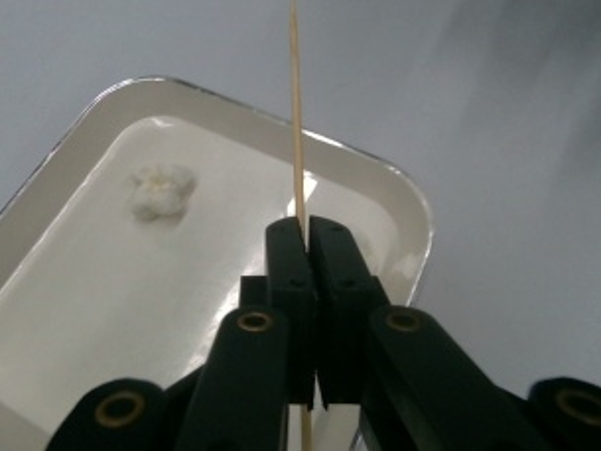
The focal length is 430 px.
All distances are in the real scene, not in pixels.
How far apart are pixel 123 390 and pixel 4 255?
0.437 ft

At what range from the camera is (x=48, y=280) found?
16.0 centimetres

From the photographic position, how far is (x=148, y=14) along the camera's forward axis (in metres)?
0.22

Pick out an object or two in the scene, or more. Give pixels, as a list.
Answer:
- thin wooden skewer (296, 111)

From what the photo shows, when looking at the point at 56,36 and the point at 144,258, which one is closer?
the point at 144,258

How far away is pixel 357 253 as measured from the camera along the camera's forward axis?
0.09 m

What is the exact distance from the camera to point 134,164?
182mm

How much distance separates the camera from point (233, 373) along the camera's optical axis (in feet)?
0.19

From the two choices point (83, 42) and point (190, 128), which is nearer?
point (190, 128)

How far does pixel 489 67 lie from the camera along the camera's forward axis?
0.709 feet

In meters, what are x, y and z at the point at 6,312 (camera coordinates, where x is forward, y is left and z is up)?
(0.154, 0.113, -0.034)

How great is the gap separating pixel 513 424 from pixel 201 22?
229mm

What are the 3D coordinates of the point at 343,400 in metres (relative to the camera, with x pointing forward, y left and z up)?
(0.078, -0.008, -0.032)

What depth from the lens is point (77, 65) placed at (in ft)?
0.68

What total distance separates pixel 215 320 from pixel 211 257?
0.03 meters

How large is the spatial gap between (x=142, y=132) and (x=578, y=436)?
0.18 meters

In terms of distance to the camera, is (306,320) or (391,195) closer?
(306,320)

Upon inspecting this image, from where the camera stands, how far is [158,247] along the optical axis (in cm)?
16.8
